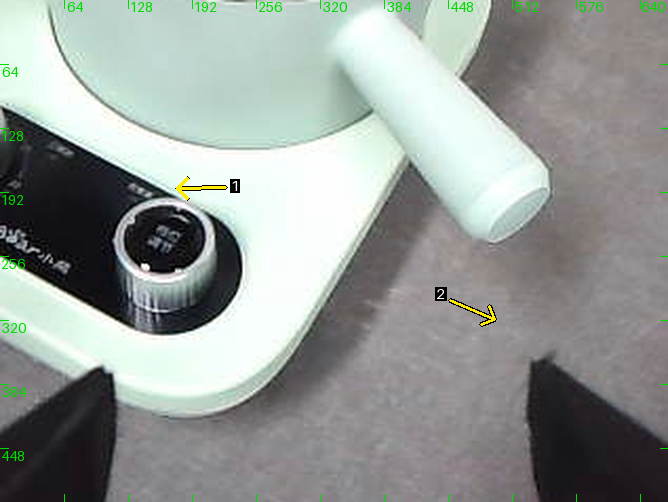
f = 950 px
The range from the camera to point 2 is 0.40 metres.
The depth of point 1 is 0.34 metres.
